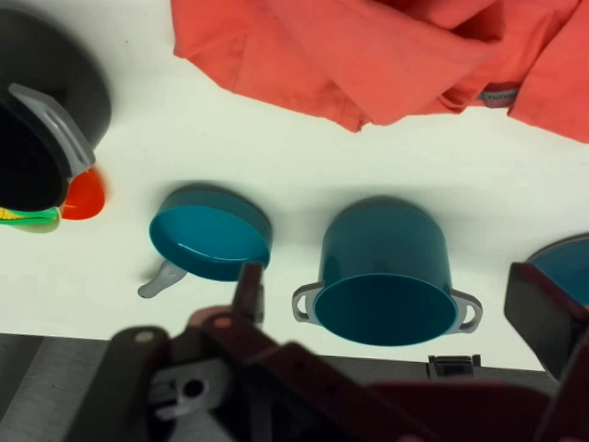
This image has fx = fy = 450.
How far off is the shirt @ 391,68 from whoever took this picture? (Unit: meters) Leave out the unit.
0.245
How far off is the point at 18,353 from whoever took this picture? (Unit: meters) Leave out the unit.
0.949
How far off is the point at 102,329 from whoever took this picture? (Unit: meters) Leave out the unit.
0.656
